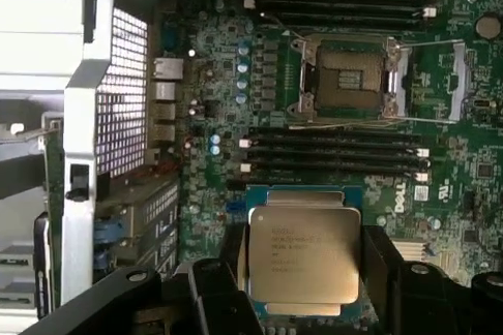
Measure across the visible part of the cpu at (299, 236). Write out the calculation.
Physical size ≈ 4.5 cm
Opposite edges: (299, 188), (299, 315)
Size in the image = 315 - 188 = 127 px
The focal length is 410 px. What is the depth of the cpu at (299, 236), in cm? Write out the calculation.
Distance = focal length × physical size / size in the image = 410 × 4.5 / 127 = 14.5 cm
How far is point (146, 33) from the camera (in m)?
0.316
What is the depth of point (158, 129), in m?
0.345
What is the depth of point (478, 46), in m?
0.348
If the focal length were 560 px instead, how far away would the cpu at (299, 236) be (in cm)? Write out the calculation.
Distance = focal length × physical size / size in the image = 560 × 4.5 / 127 = 19.8 cm
